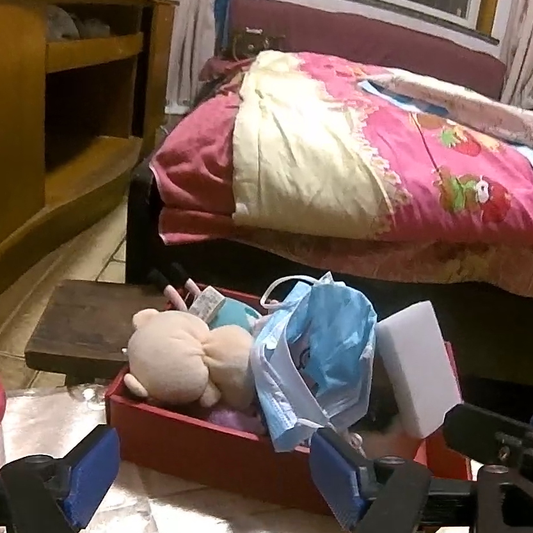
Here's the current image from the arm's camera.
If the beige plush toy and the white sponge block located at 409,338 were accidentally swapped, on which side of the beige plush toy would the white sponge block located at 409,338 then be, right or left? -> left
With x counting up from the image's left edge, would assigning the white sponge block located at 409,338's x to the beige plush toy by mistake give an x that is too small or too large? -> too large
